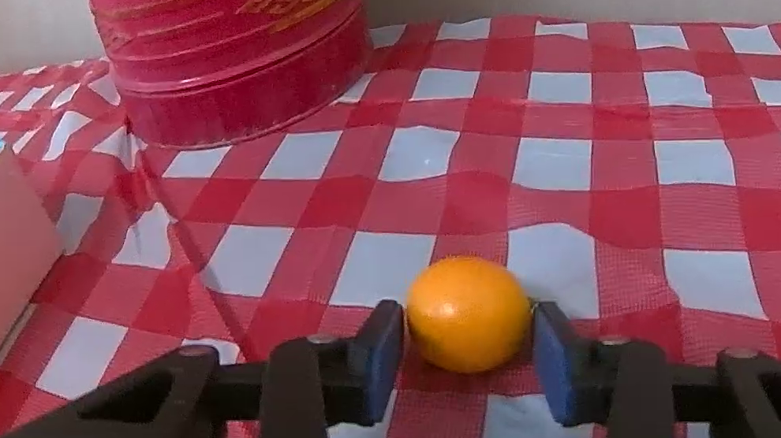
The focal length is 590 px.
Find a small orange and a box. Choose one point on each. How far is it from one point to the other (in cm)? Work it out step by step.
Small orange: at (467, 307), depth ≈ 15.3 cm
Box: at (11, 239), depth ≈ 18.9 cm
Difference in the image plane ≈ 19.0 cm
Depth difference = 18.9 - 15.3 = 3.6 cm
Total distance = √(difference in the image plane² + depth difference²) = √(19.0² + 3.6²) = 19.3 cm
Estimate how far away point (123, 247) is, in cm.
22.3
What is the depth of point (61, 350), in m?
0.18
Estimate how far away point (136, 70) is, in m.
0.26
